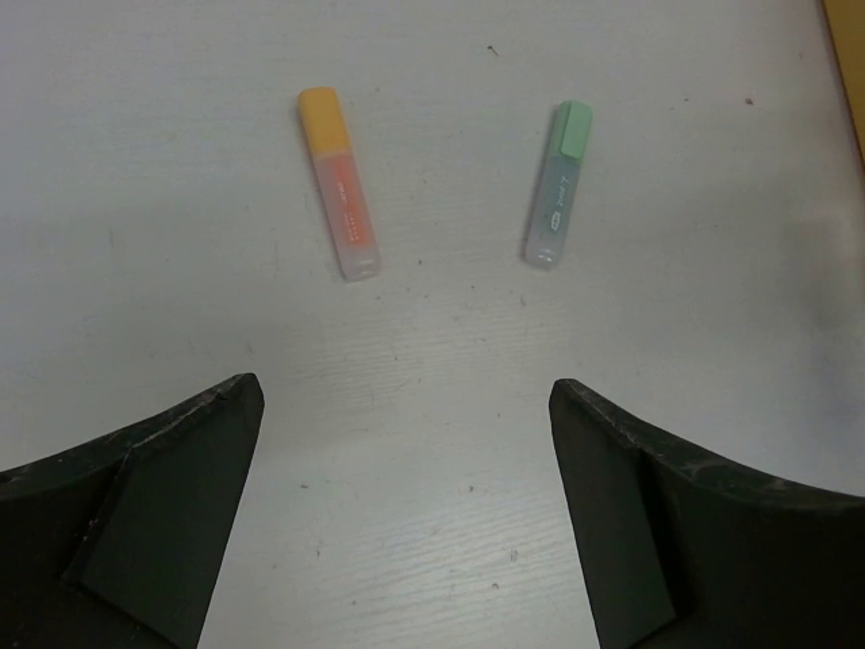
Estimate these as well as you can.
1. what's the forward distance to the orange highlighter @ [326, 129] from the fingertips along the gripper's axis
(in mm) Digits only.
206
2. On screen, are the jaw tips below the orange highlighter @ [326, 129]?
yes
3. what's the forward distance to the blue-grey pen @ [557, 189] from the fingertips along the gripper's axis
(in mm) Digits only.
202
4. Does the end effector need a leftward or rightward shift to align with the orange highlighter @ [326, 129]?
left
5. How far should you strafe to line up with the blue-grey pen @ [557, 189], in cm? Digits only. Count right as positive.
+9.0
